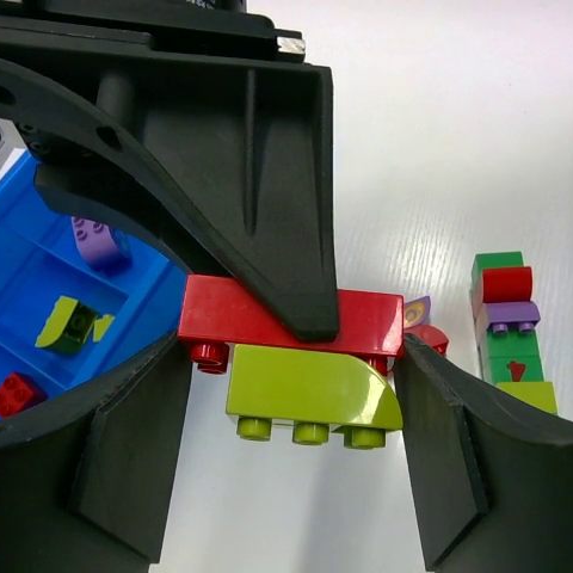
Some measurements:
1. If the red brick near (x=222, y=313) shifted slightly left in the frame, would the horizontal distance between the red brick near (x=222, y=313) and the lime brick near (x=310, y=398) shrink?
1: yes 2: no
2
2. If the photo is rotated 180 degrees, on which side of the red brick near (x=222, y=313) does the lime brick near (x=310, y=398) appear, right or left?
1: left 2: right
1
